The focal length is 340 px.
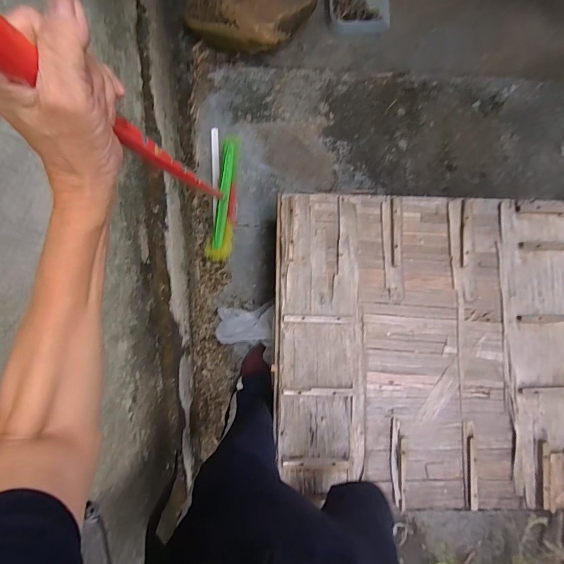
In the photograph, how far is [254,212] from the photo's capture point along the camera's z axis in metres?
1.155

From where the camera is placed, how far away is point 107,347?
1.693ft

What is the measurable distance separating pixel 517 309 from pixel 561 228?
0.282m

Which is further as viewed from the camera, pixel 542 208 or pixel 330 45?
pixel 330 45

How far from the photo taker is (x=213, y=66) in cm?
115.6

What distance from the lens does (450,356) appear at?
974mm

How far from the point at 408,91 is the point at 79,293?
137.9cm

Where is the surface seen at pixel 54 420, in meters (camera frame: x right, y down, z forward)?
(-0.167, 0.101, 0.239)

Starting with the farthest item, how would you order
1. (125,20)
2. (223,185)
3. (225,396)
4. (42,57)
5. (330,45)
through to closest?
(330,45) → (225,396) → (223,185) → (125,20) → (42,57)

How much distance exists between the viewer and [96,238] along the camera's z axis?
0.225 meters

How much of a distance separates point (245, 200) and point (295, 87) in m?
0.452

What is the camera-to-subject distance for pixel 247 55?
121.9 centimetres

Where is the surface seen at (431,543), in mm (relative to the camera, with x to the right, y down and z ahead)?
(509, 902, 1243)

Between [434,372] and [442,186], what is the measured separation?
0.668 m

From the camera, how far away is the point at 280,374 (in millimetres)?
921

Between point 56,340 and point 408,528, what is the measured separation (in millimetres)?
1432

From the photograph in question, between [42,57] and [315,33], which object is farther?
[315,33]

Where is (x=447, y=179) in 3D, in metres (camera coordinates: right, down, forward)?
(0.586, -0.368, 1.251)

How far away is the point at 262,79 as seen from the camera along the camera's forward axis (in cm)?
118.3

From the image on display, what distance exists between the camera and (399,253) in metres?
0.961

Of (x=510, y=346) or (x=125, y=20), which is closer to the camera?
(x=125, y=20)

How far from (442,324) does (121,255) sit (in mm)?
838

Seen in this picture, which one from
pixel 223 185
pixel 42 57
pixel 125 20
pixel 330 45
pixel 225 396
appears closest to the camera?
pixel 42 57
